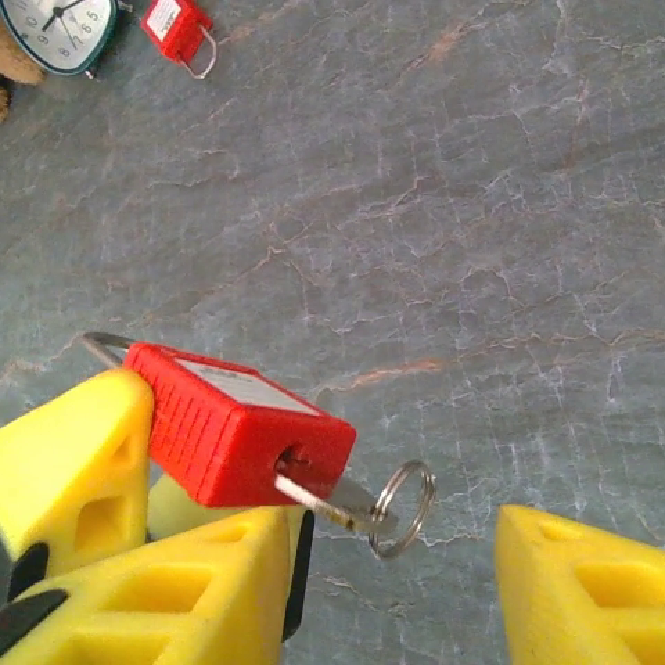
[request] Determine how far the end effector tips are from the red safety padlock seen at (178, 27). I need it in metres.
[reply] ~0.400 m
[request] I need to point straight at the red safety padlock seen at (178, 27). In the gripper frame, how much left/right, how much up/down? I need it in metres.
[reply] left 0.149 m; up 0.098 m
